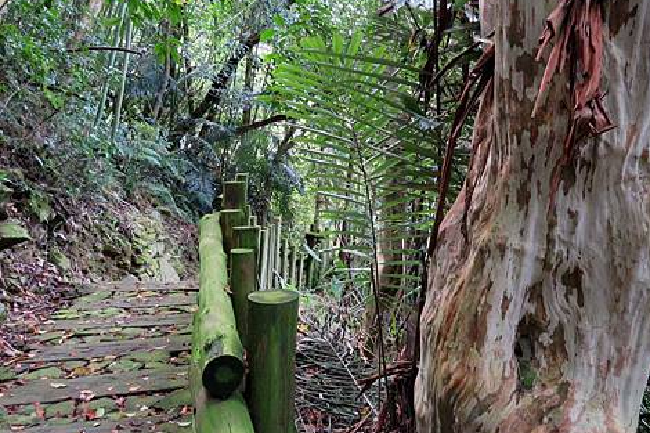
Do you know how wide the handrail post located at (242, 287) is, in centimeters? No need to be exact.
11 cm, roughly.
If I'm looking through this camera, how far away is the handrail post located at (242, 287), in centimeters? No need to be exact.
About 338 cm.
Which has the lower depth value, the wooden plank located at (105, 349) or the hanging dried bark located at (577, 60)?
The hanging dried bark, it seems.
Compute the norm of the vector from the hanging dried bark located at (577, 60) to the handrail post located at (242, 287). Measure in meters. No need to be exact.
I'd say 2.22 m.
